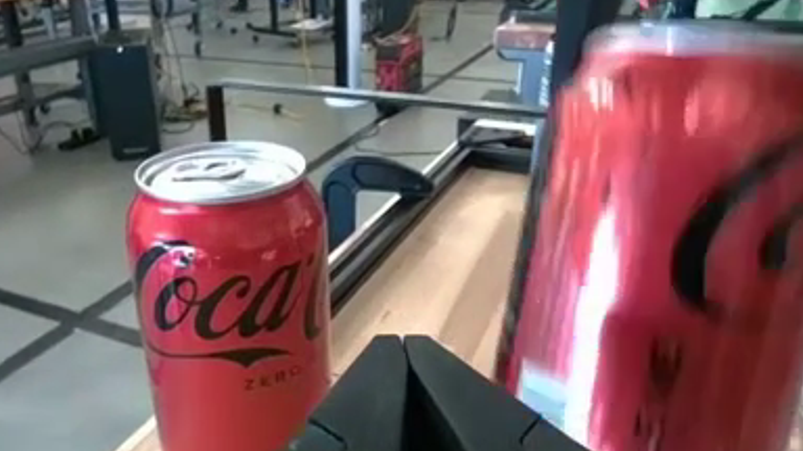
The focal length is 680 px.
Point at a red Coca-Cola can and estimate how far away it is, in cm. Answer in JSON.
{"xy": [224, 241], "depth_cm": 19.6}
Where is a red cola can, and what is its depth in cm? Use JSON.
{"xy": [699, 172], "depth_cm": 12.9}
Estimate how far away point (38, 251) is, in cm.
254.7
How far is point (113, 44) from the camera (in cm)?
328.6
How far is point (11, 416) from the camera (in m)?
1.69
